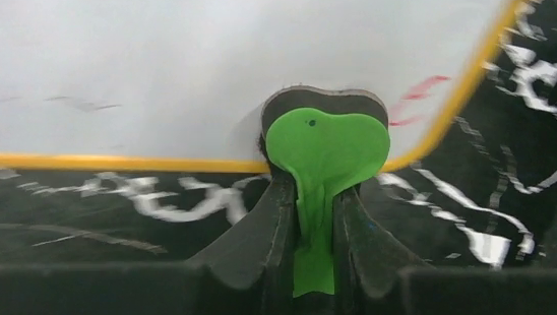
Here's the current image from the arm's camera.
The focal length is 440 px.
Of the spot at pixel <370, 185> and the spot at pixel <331, 103>, the shallower in depth is the spot at pixel <331, 103>.
The picture puts the spot at pixel <522, 248> at a depth of nineteen centimetres.
Going straight from the spot at pixel <553, 95> to the spot at pixel <370, 185> covers ten centimetres.
